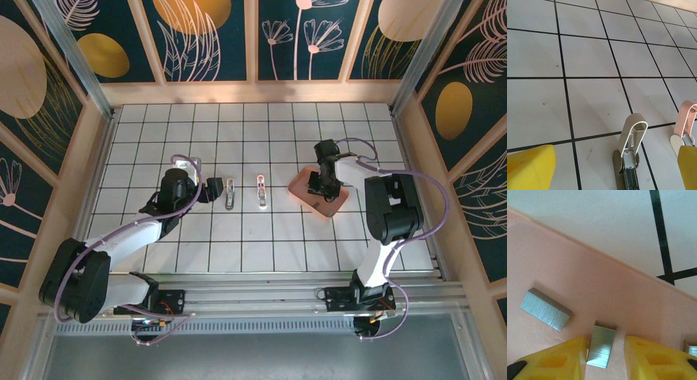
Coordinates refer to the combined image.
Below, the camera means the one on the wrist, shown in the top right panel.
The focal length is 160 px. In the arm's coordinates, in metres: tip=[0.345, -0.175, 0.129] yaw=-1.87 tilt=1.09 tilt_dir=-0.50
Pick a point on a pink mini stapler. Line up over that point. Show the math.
Pink mini stapler: pixel (686, 122)
Where the gripper would land: (580, 176)
Error right in the picture ~ 0.145 m
Error up in the picture ~ 0.075 m
Picture right, in the arm's axes = (cos(yaw), sin(yaw)) = (cos(-1.87), sin(-1.87)) = (-0.295, -0.956)
Picture up, in the arm's axes = (-sin(yaw), cos(yaw)) = (0.956, -0.295)
Move = error right * picture right + error up * picture up = 0.145 * (-0.295, -0.956) + 0.075 * (0.956, -0.295) = (0.029, -0.161) m
Goal = tip + move = (0.345, -0.175) + (0.029, -0.161) = (0.374, -0.336) m
Distance to move = sqrt(0.029**2 + (-0.161)**2) = 0.164 m
Lined up before moving (within 0.02 m)? 0.164 >= 0.02, so no
